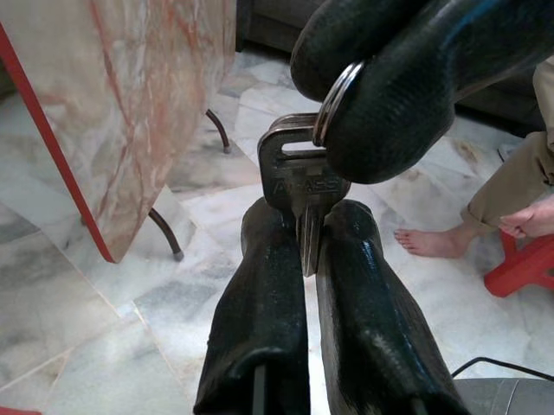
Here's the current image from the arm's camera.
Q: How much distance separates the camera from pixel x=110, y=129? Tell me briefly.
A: The distance from the camera to pixel x=110, y=129 is 52.3 cm.
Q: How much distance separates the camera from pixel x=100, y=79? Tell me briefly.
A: The distance from the camera to pixel x=100, y=79 is 47.3 cm.
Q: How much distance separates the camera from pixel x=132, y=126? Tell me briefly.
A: The distance from the camera to pixel x=132, y=126 is 58.8 cm.
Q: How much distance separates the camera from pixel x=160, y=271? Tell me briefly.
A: The distance from the camera to pixel x=160, y=271 is 90.8 cm.
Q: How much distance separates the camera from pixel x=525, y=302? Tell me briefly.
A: The distance from the camera to pixel x=525, y=302 is 107.6 cm.
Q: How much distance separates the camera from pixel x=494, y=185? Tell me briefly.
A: The distance from the camera to pixel x=494, y=185 is 91.3 cm.
